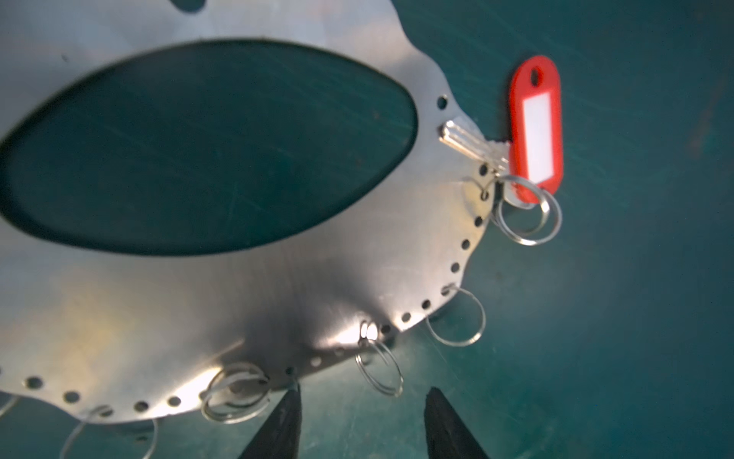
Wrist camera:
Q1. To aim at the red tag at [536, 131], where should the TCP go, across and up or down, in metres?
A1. 0.067 metres right, 0.083 metres up

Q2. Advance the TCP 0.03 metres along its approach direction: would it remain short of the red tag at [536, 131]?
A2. Yep

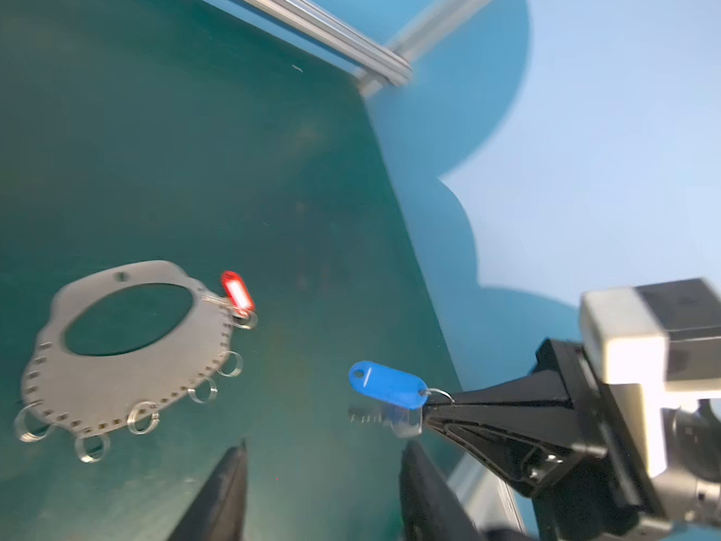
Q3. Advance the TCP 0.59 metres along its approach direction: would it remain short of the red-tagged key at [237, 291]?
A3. Nope

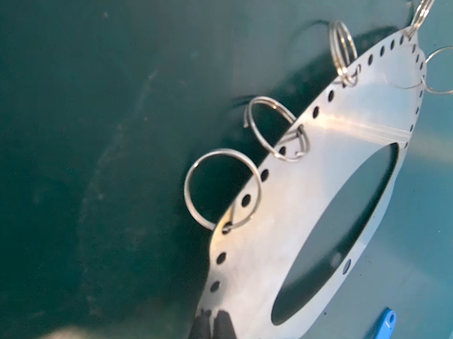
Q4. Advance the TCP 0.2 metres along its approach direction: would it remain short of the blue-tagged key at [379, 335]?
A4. Nope

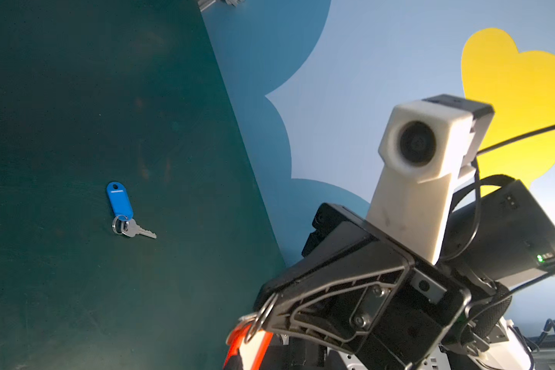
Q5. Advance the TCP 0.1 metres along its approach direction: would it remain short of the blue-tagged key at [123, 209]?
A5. Yep

